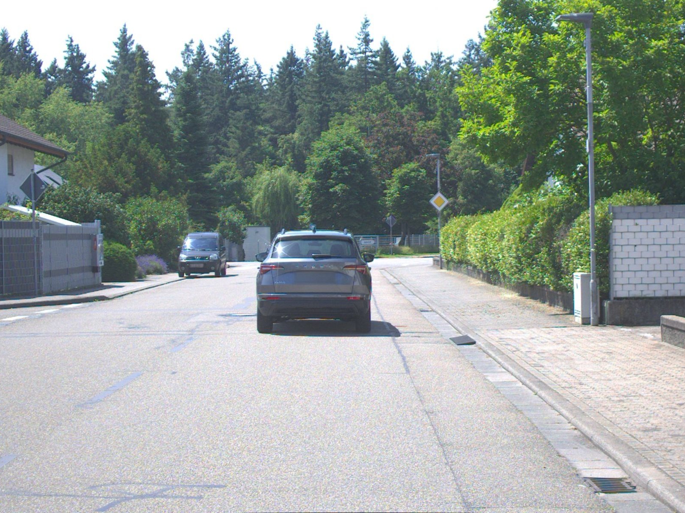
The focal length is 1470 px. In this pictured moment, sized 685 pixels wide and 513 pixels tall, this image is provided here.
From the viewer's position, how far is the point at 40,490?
344 inches

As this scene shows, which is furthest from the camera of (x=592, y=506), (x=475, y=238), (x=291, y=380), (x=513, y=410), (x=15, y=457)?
(x=475, y=238)

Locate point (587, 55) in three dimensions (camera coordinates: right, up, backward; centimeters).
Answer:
(427, 348, -2553)

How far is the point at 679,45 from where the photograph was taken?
26.0 meters

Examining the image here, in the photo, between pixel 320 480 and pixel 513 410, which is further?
pixel 513 410

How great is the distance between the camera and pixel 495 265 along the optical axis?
42.7m

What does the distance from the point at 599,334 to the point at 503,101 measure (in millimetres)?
8007

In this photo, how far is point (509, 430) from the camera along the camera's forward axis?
11.3 meters

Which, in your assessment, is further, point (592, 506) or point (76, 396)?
point (76, 396)

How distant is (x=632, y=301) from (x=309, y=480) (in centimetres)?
1437

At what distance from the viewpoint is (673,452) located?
996 centimetres

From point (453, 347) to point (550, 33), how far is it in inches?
367

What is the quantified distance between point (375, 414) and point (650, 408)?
231cm

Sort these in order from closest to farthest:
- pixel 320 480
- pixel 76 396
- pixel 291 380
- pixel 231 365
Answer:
pixel 320 480 → pixel 76 396 → pixel 291 380 → pixel 231 365

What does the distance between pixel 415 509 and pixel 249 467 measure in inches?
66.1

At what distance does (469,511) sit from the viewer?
8.11m

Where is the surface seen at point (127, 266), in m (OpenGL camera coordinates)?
(-7.62, -0.35, -52.09)

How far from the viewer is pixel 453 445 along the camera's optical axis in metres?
10.5

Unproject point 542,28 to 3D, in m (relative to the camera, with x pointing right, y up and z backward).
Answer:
(3.64, 4.12, -26.65)

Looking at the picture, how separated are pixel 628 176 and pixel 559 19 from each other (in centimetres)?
322

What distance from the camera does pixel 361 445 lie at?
10453mm

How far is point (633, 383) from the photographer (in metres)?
14.4

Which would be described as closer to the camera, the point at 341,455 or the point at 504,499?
the point at 504,499
